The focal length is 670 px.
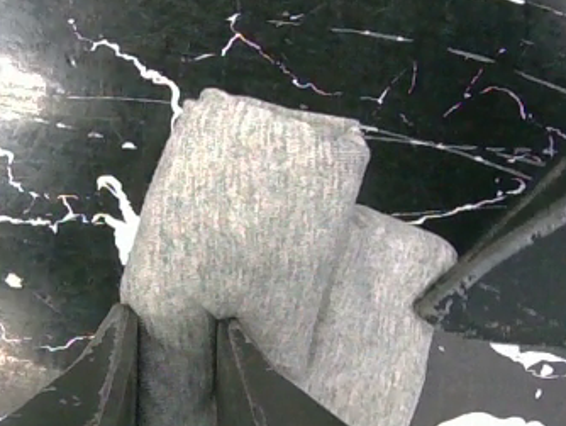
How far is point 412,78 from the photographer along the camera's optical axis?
166 mm

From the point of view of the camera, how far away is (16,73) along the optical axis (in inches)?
5.50

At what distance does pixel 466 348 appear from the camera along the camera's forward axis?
18.8 centimetres

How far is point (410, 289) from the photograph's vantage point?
0.527 feet

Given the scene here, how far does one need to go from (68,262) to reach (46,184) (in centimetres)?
1.9

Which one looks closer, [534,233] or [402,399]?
[534,233]

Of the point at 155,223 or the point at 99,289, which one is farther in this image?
the point at 99,289

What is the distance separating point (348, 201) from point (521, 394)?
0.09 meters

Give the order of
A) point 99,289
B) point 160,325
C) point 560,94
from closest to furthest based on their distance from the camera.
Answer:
point 160,325 < point 99,289 < point 560,94

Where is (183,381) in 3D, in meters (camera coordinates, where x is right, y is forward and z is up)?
(-0.021, 0.136, -0.035)

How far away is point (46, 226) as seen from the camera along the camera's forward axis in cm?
14.9

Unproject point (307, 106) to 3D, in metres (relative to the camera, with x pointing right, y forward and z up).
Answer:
(0.005, 0.160, 0.025)

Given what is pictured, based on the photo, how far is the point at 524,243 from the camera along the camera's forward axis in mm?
140

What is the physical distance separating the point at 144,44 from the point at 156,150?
24mm

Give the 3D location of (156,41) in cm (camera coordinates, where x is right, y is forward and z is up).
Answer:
(-2.8, 14.7, 3.8)

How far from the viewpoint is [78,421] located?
0.08m

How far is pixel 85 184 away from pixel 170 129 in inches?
0.91

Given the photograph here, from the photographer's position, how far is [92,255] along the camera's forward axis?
15.3 cm

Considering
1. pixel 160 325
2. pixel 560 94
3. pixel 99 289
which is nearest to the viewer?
pixel 160 325

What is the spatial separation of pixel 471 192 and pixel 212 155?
76mm

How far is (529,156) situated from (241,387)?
0.11m

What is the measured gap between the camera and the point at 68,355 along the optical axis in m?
0.16

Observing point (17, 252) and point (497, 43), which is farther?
point (497, 43)
